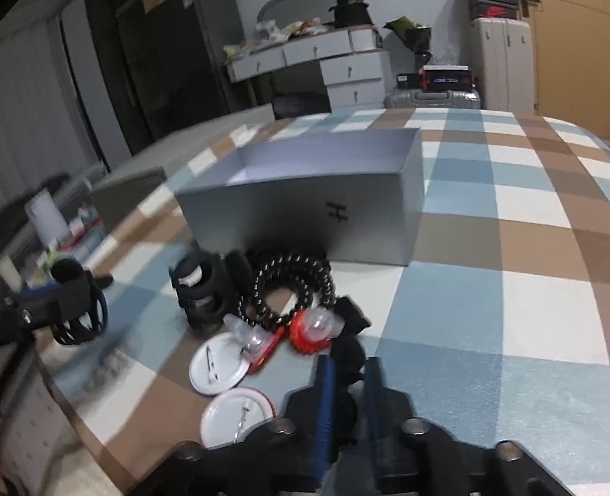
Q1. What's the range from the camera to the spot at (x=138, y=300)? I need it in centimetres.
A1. 24.6 cm.

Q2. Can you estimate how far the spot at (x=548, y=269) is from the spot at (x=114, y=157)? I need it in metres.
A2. 3.425 m.

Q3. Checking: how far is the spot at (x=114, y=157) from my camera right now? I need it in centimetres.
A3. 263.9 cm.

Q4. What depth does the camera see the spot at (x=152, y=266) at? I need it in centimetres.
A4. 28.9 cm.

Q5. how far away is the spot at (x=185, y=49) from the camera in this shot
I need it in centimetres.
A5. 168.6 cm.

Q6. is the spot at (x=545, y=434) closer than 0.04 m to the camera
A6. No.

